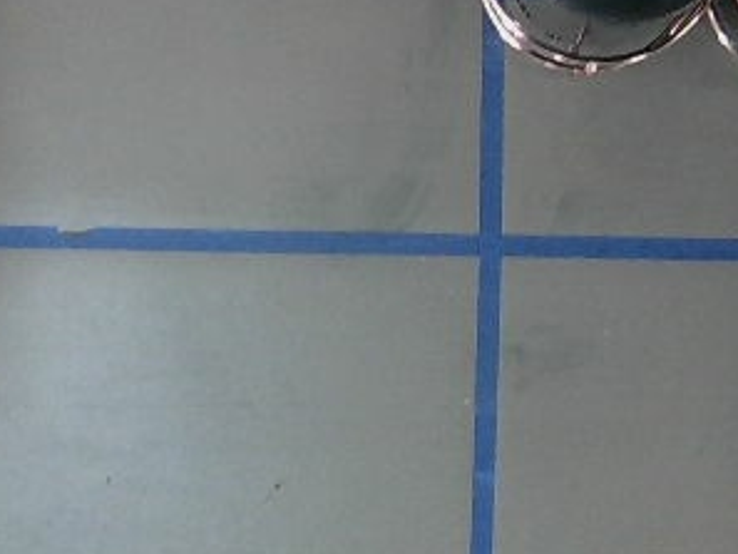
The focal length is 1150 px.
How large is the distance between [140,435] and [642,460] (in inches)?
8.82

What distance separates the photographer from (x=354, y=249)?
50.7 cm

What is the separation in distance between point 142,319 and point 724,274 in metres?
0.257

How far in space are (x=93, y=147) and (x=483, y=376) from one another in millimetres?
197

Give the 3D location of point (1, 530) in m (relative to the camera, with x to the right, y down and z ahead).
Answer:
(-0.164, 0.114, 0.542)

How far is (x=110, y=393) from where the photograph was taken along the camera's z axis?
0.528 metres

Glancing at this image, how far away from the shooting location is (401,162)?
1.641 feet

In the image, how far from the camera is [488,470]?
51.4cm

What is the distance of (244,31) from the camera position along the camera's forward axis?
0.500 m

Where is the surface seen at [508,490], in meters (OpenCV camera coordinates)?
(0.062, 0.096, 0.514)

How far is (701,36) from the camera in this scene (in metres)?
0.479

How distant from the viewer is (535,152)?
0.493 metres

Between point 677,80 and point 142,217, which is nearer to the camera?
point 677,80

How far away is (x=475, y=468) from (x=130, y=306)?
0.169 meters

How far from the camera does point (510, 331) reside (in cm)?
50.5

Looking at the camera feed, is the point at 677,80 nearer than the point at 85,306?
Yes

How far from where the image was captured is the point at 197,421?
52.5 centimetres

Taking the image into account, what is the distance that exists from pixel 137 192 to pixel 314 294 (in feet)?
0.290

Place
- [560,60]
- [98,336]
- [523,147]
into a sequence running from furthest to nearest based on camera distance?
1. [98,336]
2. [523,147]
3. [560,60]

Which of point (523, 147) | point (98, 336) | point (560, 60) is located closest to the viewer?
point (560, 60)

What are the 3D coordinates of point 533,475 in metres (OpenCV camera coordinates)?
(0.073, 0.089, 0.512)

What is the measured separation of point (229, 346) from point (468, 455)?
4.58 inches

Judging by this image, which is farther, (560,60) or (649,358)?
(649,358)
